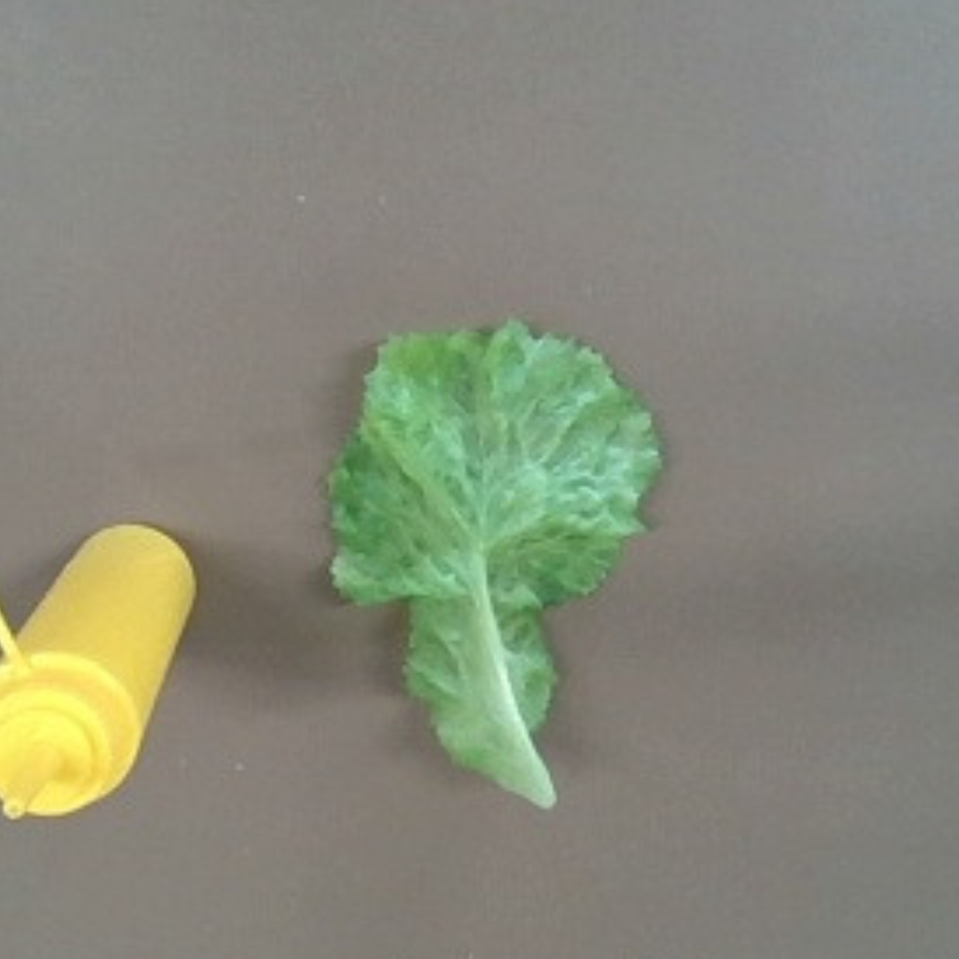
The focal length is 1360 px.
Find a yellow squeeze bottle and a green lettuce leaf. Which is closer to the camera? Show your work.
Yellow squeeze bottle: pixel (64, 708), depth ≈ 36.3 cm
Green lettuce leaf: pixel (498, 463), depth ≈ 48.1 cm
Compare the depths: 36.3 < 48.1
Closer to the camera: yellow squeeze bottle
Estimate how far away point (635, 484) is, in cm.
48.5
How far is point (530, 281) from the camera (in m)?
0.48
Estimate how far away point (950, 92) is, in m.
0.46
